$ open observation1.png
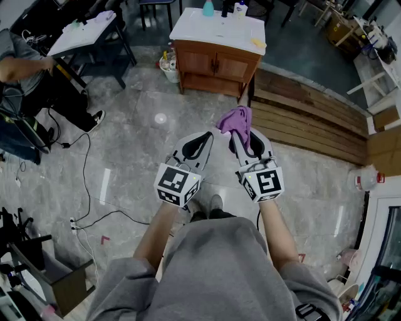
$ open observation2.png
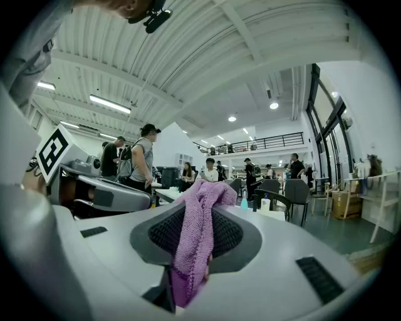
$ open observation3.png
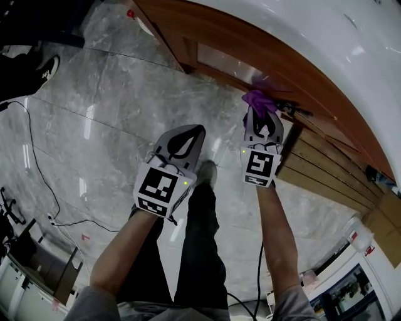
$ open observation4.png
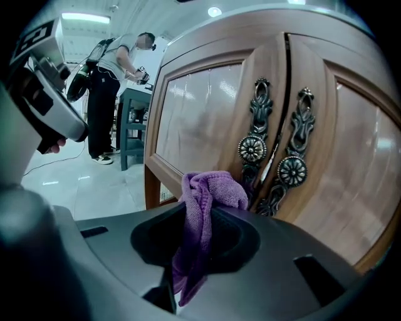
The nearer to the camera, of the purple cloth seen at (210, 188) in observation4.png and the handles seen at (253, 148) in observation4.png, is the handles.
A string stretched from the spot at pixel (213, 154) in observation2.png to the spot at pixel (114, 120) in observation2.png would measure 636 centimeters.
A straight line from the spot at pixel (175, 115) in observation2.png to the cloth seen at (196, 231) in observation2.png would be 274 centimeters long.
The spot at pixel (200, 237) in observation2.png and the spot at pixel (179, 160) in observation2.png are 447 centimeters apart.
